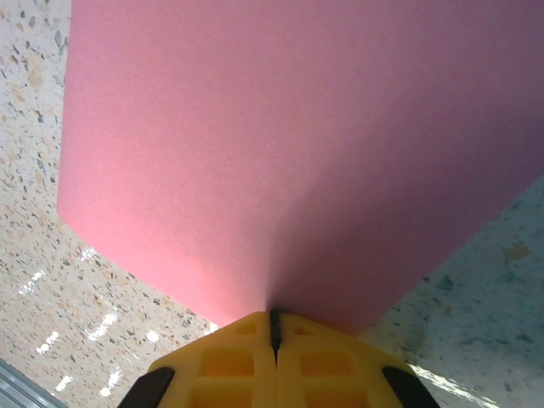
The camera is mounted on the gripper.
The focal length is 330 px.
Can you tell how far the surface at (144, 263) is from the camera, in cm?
about 10.8 centimeters
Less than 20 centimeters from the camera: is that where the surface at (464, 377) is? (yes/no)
yes
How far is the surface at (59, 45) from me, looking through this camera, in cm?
about 8.4 centimeters
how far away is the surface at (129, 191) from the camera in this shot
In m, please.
about 0.096 meters
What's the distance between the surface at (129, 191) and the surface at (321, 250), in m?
about 0.058 meters
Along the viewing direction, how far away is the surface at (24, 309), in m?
about 0.171 meters
